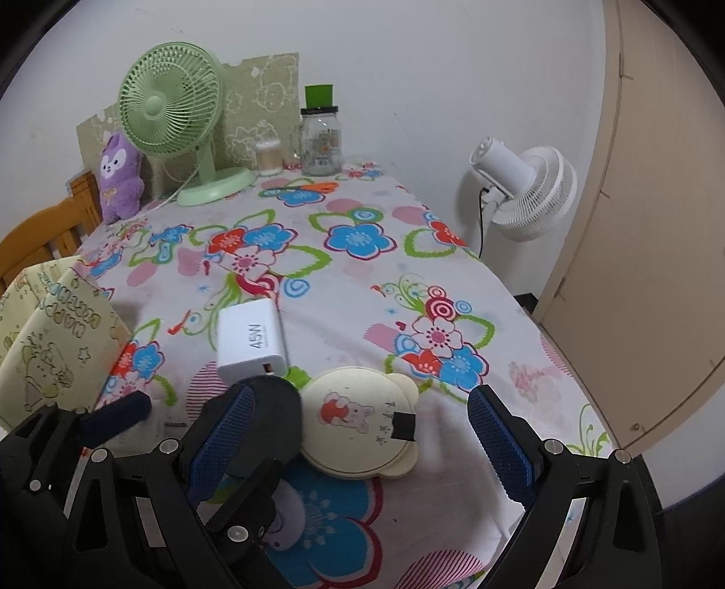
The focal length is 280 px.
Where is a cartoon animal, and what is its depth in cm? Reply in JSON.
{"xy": [338, 410], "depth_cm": 15.7}
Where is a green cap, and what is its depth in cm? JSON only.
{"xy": [318, 94], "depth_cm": 38.5}
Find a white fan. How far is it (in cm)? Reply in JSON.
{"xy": [532, 193], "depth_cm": 52.0}
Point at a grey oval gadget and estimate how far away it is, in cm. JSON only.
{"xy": [275, 430], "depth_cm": 13.0}
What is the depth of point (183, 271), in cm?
27.1
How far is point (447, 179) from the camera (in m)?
0.704
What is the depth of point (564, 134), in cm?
62.3
